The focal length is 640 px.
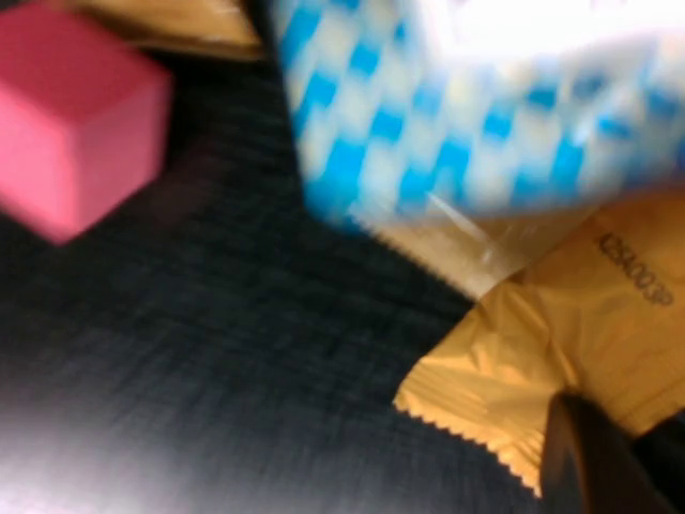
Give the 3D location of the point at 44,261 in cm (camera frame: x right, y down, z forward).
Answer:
(-8.8, -0.1, 19.8)

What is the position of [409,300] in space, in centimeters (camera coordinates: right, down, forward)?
(2.3, 1.1, 19.4)

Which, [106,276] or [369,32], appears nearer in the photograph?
[369,32]

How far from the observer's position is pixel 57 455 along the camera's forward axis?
0.666 ft

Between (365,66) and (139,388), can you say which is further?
(139,388)

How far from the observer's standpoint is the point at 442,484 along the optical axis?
0.624 ft

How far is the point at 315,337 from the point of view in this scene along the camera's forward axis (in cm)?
19.5

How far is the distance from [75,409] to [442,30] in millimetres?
154

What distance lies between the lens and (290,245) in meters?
0.195

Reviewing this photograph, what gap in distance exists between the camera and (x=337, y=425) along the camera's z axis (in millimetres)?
195

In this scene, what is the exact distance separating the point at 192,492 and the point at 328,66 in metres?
0.135

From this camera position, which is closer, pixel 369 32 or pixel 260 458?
pixel 369 32

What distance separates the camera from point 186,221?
0.642ft

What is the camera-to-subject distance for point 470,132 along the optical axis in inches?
5.59

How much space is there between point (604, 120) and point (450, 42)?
0.037 metres

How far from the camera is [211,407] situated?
0.198 metres

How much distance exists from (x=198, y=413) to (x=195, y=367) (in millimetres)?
14

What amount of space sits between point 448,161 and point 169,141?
9.2 centimetres

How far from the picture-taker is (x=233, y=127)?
194mm

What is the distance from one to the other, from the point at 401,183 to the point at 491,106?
0.083 feet

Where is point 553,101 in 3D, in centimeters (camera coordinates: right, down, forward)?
(4.7, -3.5, 13.9)
